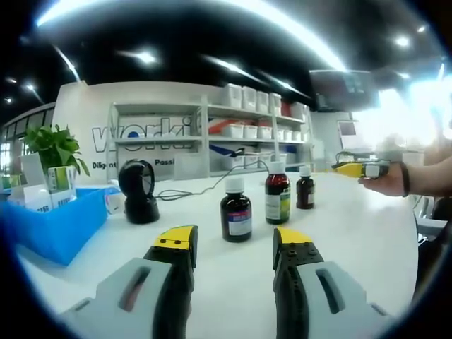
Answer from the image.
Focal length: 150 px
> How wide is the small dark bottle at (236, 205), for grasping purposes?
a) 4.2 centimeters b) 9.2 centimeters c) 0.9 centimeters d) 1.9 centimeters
a) 4.2 centimeters
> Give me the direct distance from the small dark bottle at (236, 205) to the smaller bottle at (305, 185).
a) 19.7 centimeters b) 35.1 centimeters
a) 19.7 centimeters
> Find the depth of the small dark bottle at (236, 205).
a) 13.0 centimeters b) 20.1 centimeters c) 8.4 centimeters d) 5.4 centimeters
b) 20.1 centimeters
